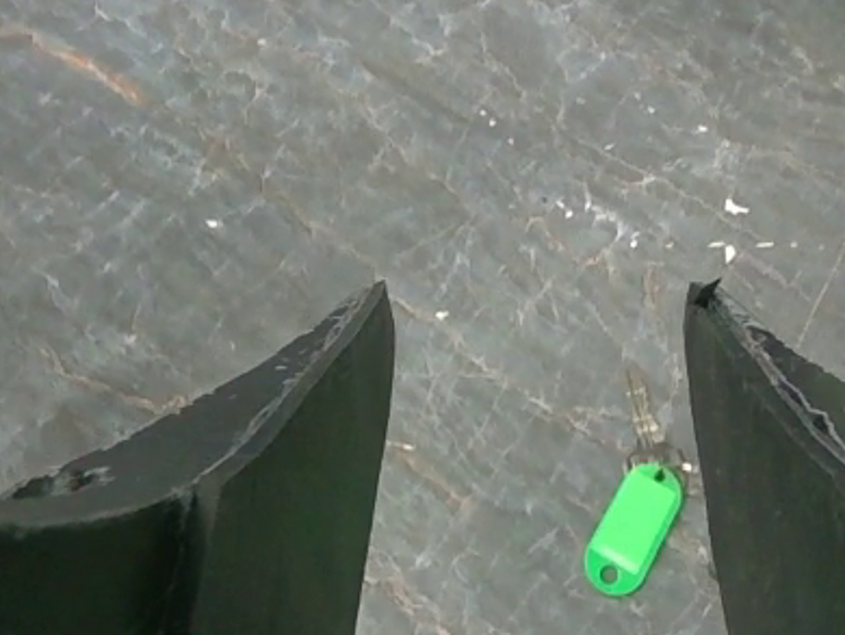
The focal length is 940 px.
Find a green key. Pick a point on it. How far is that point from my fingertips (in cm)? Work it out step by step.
Where the fingertips would meet: pixel (537, 306), depth ≈ 15.0 cm
Green key: pixel (644, 510), depth ≈ 33.5 cm
Forward = object depth - fingertip depth = 33.5 - 15.0 = 18.5 cm
Right of the fingertips ≈ 3.6 cm
Down from the fingertips ≈ 9.4 cm
Distance = √(forward² + right² + down²) = √(18.5² + 3.6² + 9.4²) = 21.1 cm
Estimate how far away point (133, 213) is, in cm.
39.4
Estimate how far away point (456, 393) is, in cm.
36.0
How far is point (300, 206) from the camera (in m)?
0.404
